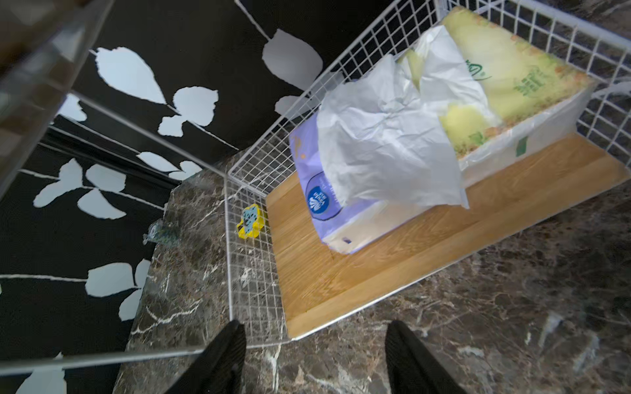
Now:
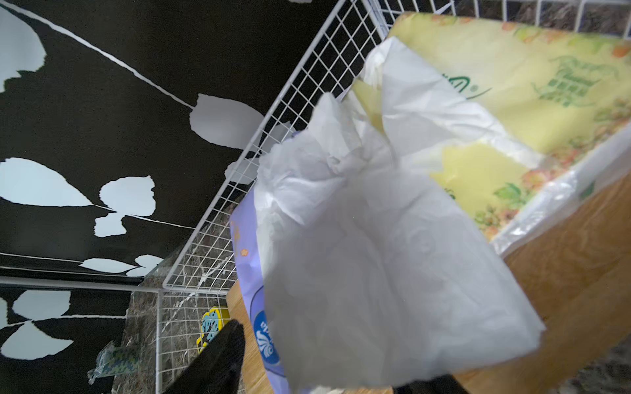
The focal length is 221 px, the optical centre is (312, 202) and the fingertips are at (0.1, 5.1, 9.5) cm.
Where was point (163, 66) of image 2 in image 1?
out of view
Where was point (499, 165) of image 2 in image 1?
[477, 121]
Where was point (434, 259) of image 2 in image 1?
[427, 160]
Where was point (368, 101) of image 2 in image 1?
[414, 67]
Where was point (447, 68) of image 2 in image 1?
[470, 56]
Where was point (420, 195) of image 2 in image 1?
[430, 129]
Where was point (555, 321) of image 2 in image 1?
[482, 224]
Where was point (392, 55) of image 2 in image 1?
[438, 38]
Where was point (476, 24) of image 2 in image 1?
[497, 30]
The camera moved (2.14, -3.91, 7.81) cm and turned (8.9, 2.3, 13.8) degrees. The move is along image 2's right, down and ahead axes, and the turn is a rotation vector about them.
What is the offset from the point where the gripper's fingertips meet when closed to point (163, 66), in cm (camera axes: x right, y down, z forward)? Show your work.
Same point in image 1: out of view, so can't triangulate
Depth ≈ 21.4 cm
Right of the camera ≈ -14.5 cm
Down from the camera ≈ -12.4 cm
From the fingertips = (right, down, depth) − fingertips = (-14.5, -12.4, 21.4) − (0.1, 5.1, 9.5) = (-14.6, -17.5, 11.9) cm
Between the fingers? no
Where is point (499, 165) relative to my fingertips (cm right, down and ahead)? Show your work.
Same point in image 1: (477, 121)
Lens distortion: small
With the camera's turn undone = (477, 121) rotated by (-8.9, -2.3, -13.8) degrees = (437, 127)
Disparity in x = 437 − 499 = -62 px
Pixels from centre = 437 − 312 = 125 px
Depth = (focal length × move right − pixels from centre × move ahead) ÷ disparity = (221 × 2.14 − 125 × 7.81) ÷ (-62) = (472.94 − 976.25) ÷ (-62) = -503.31 ÷ (-62) = 8.1 cm
Right of the camera = (x − centre x) × depth ÷ focal length = (499 − 312) × 8.1 ÷ 221 = 6.9 cm
Down from the camera = (y − centre y) × depth ÷ focal length = (165 − 202) × 8.1 ÷ 221 = -1.4 cm
From the fingertips = (right, down, depth) − fingertips = (6.9, -1.4, 8.1) − (0.1, 5.1, 9.5) = (6.8, -6.5, -1.4) cm
Between the fingers? no
